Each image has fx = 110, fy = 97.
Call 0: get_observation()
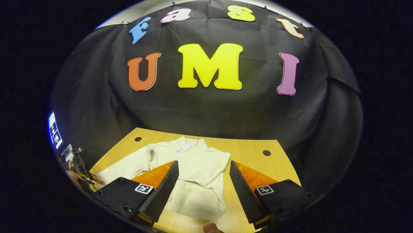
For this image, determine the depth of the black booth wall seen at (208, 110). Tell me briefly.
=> 0.656 meters, roughly.
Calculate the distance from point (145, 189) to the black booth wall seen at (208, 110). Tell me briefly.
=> Around 0.613 meters, point to point.
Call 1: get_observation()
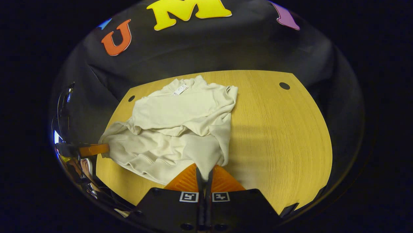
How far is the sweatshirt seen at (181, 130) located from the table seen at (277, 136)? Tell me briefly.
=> My estimate is 0.295 meters.
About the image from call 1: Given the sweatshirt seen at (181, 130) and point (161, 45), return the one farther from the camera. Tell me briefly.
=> It's point (161, 45).
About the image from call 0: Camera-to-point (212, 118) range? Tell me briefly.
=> Around 0.675 meters.
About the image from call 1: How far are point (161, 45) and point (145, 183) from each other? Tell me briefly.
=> Roughly 0.684 meters in a straight line.
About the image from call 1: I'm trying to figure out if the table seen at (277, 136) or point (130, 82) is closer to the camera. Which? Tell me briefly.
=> The table seen at (277, 136) sits closer.
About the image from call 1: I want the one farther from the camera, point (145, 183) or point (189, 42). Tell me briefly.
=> Farther: point (189, 42)
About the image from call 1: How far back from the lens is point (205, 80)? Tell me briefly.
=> That's 0.472 meters.
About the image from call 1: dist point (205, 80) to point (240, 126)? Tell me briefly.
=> Looks like 0.296 meters.
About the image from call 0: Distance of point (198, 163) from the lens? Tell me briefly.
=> Around 0.460 meters.
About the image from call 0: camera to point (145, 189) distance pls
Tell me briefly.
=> Estimated at 0.056 meters.
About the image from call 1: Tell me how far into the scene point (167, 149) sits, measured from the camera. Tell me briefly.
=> Close to 0.287 meters.
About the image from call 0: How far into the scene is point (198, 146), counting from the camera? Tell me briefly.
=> The depth is 0.596 meters.
